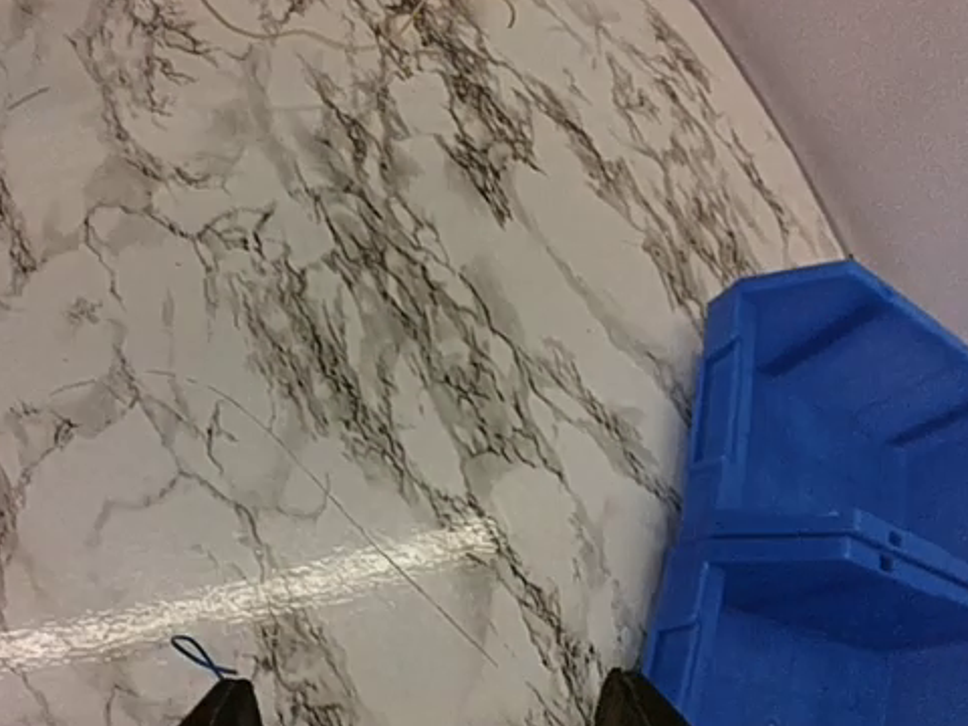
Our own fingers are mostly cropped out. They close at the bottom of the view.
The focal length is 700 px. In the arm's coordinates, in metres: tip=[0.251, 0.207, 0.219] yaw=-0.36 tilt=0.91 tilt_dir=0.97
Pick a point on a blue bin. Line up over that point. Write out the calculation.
Blue bin: at (856, 680)
Where the gripper would land: (284, 673)
Offset right in the image: about 0.350 m
Offset up in the image: about -0.035 m
Image right, in the arm's axes = (cos(yaw), sin(yaw)) = (cos(-0.36), sin(-0.36)) = (0.936, -0.352)
Image up, in the arm's axes = (-sin(yaw), cos(yaw)) = (0.352, 0.936)
Move = offset right * image right + offset up * image up = 0.350 * (0.936, -0.352) + (-0.035) * (0.352, 0.936) = (0.315, -0.156) m
Target = tip + move = (0.251, 0.207) + (0.315, -0.156) = (0.566, 0.051) m
Distance to move = sqrt(0.315^2 + (-0.156)^2) = 0.352 m
Lined up before moving (within 0.02 m)? 0.352 >= 0.02, so no
